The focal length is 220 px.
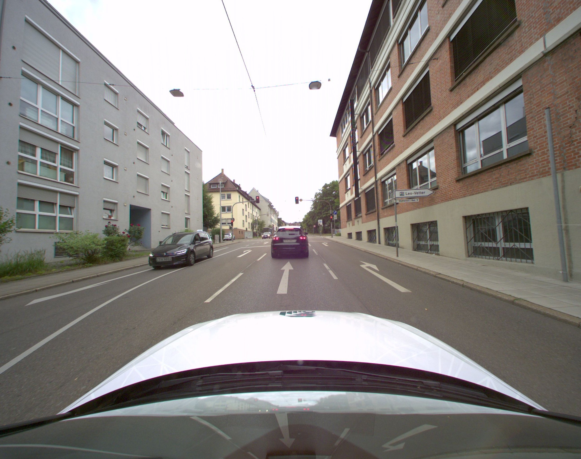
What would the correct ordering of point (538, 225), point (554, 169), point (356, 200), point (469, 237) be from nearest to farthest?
point (554, 169) < point (538, 225) < point (469, 237) < point (356, 200)

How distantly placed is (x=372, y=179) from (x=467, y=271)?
12.8 metres

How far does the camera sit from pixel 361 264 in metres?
9.06

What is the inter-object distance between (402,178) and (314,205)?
52573 mm

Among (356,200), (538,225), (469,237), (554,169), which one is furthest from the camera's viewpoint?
(356,200)

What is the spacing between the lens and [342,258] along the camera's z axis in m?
11.0

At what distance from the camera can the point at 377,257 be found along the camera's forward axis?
11157 millimetres

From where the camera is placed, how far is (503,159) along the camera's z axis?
6.66m

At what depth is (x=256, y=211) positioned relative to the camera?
74059 millimetres

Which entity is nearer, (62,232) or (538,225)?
(538,225)

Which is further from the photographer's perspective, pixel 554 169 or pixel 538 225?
pixel 538 225

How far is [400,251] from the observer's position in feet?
38.9

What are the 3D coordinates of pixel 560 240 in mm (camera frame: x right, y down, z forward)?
(6545, 301, 5346)

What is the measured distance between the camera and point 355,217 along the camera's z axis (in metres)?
23.7

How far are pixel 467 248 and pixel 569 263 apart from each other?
10.6ft

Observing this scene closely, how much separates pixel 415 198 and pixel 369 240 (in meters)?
10.1

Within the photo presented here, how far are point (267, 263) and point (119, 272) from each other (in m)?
6.72

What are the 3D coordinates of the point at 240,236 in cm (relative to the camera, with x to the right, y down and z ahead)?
(-1290, 186, 5151)

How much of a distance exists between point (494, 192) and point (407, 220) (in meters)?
5.60

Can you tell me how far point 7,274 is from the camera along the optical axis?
8.36m

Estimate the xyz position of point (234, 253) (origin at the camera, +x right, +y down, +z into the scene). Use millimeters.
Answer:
(-4223, 1732, 15309)

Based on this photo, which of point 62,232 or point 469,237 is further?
point 62,232

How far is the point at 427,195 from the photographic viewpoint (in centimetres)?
1014
